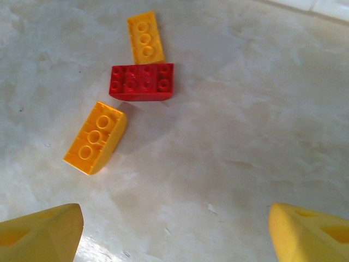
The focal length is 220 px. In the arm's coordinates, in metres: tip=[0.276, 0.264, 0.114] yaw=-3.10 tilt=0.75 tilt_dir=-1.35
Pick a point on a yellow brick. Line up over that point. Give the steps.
Yellow brick: pixel (96, 138)
Spot straight below the gripper: (194, 204)
Offset right in the image ≈ -0.088 m
Offset up in the image ≈ 0.060 m
Image right, in the arm's axes = (cos(yaw), sin(yaw)) = (cos(-3.10), sin(-3.10)) = (-0.999, -0.042)
Image up, in the arm's axes = (-sin(yaw), cos(yaw)) = (0.042, -0.999)
Move = offset right × image right + offset up × image up = -0.088 × (-0.999, -0.042) + 0.060 × (0.042, -0.999) = (0.090, -0.056) m
Goal = tip + move = (0.276, 0.264) + (0.090, -0.056) = (0.366, 0.208) m
Distance to move = √(0.090² + (-0.056)²) = 0.106 m
Lined up before the move (within 0.02 m)? 0.106 ≥ 0.02, so no
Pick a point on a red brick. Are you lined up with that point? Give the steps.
Red brick: pixel (142, 82)
Spot straight below the gripper: (194, 204)
Offset right in the image ≈ -0.043 m
Offset up in the image ≈ 0.112 m
Image right, in the arm's axes = (cos(yaw), sin(yaw)) = (cos(-3.10), sin(-3.10)) = (-0.999, -0.042)
Image up, in the arm's axes = (-sin(yaw), cos(yaw)) = (0.042, -0.999)
Move = offset right × image right + offset up × image up = -0.043 × (-0.999, -0.042) + 0.112 × (0.042, -0.999) = (0.048, -0.110) m
Goal = tip + move = (0.276, 0.264) + (0.048, -0.110) = (0.324, 0.154) m
Distance to move = √(0.048² + (-0.110)²) = 0.120 m
Lined up (within 0.02 m)? 0.120 ≥ 0.02, so no
